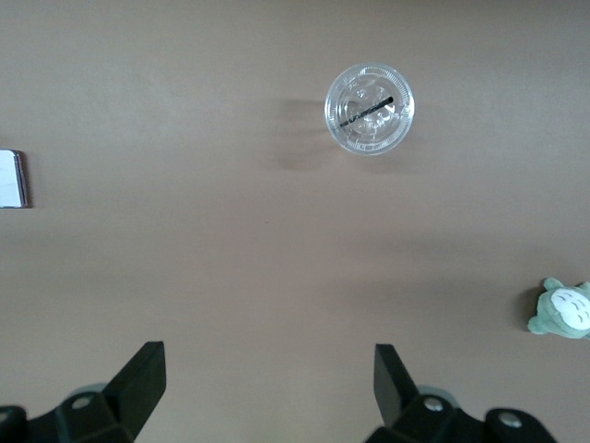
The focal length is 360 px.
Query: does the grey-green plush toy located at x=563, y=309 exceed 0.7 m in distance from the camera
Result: no
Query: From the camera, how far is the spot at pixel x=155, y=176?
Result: 0.543 m
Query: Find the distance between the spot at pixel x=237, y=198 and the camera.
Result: 0.550 m
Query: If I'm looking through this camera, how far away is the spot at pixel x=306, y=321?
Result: 0.588 m
